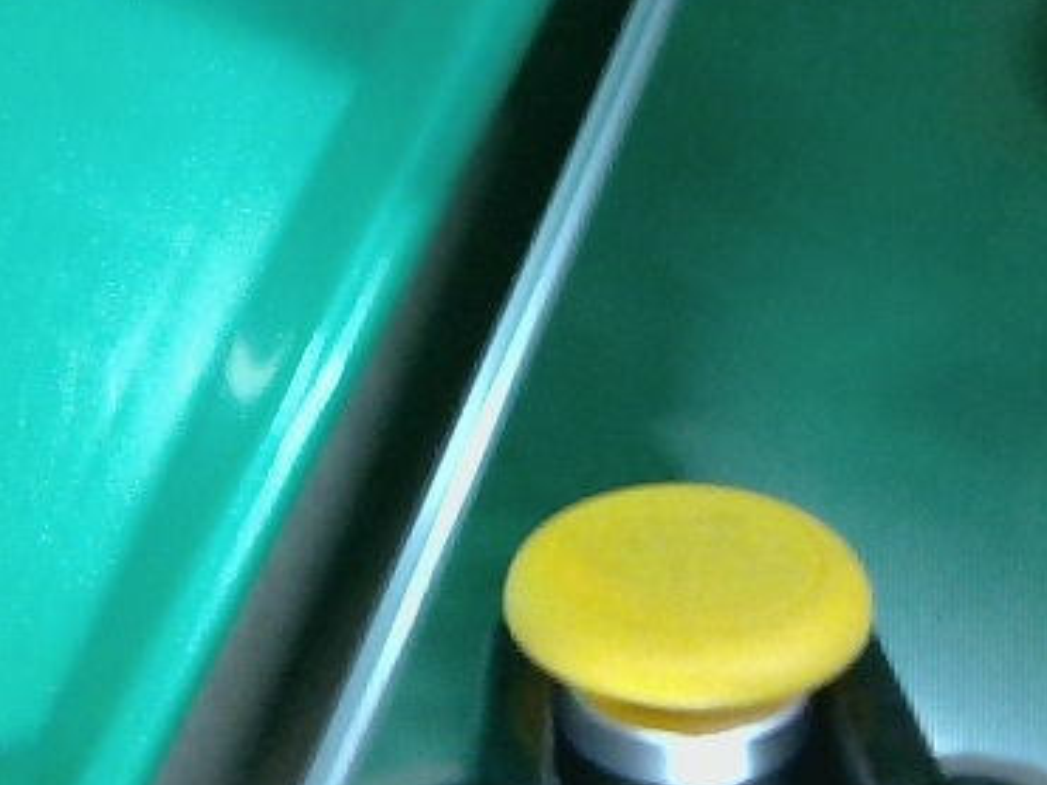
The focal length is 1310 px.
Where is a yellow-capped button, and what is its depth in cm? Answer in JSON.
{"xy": [678, 597], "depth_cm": 14.3}
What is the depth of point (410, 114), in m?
0.215
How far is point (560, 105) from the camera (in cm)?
24.1
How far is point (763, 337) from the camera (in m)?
0.186
